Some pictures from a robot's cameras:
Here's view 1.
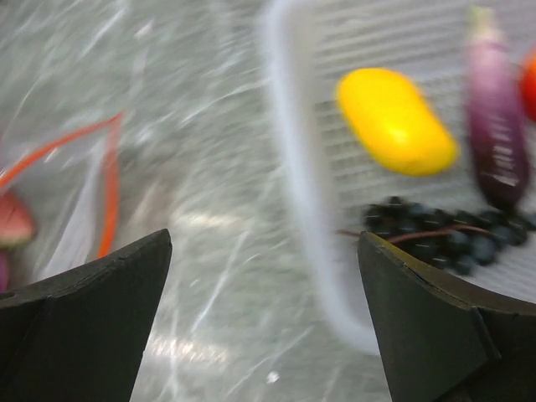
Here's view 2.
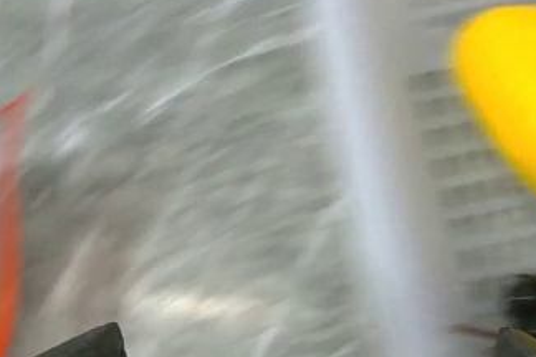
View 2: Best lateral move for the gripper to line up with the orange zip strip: left.
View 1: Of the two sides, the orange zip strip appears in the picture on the left.
